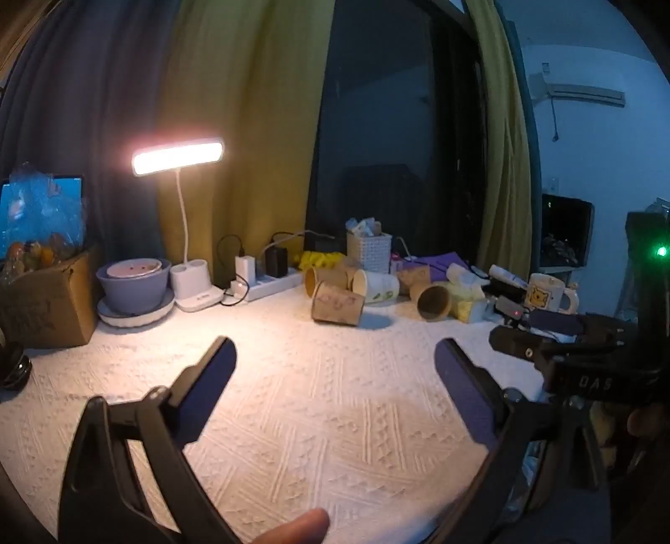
The desk lamp stays where it is. Does the white cup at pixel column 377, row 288 need to be moved left or right to reach it?
Answer:
Left.
With respect to the desk lamp at pixel column 194, row 289, what is the relative position of the lavender bowl at pixel column 138, row 295 along the camera's left/right, up/down and forward/back axes? Report lengths in metres.
Answer:
Left: 0.051 m, then down: 0.004 m, then back: 0.126 m.
I'm curious, is the white cup narrower than 0.04 m?
Answer:
Nope.
